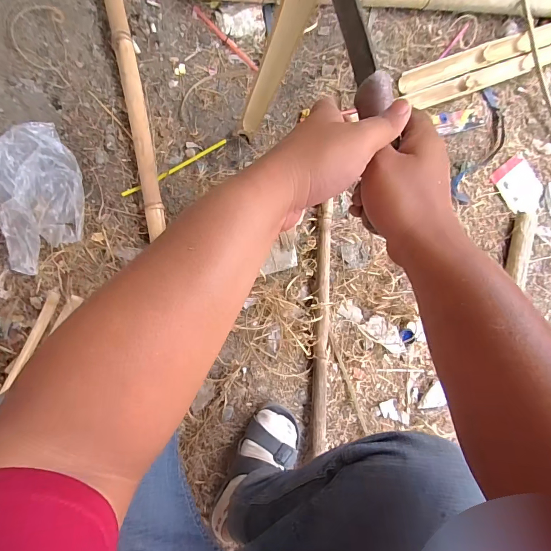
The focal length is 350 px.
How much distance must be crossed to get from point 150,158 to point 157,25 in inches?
12.01

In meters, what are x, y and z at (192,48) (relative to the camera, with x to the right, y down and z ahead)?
(-0.183, -0.476, 0.767)

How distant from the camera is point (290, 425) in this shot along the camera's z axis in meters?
0.683

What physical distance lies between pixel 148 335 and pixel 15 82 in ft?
2.409

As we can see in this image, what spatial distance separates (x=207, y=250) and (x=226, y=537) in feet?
1.923

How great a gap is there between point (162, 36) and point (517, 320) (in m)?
0.834

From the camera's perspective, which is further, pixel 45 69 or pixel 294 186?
pixel 45 69

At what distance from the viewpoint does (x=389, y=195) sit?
0.904 feet

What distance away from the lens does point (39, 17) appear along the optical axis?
66.8 centimetres

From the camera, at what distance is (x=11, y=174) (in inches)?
23.36

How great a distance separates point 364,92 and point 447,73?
0.704 m

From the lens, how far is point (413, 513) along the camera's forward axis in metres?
0.348

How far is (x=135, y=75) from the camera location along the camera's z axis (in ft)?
2.269

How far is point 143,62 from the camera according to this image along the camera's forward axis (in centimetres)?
73.3

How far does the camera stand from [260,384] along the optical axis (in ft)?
2.312

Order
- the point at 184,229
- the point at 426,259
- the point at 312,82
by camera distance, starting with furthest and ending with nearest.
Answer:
the point at 312,82, the point at 426,259, the point at 184,229

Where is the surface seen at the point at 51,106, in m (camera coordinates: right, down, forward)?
(-0.439, -0.324, 0.666)

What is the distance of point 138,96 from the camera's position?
0.690 m

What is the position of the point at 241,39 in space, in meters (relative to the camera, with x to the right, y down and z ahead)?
(-0.080, -0.504, 0.792)

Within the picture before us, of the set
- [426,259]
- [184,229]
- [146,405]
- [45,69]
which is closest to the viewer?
[146,405]

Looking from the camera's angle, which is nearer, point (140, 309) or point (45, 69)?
point (140, 309)

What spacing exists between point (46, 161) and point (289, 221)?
1.932 ft

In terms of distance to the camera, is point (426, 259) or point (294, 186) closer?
point (294, 186)
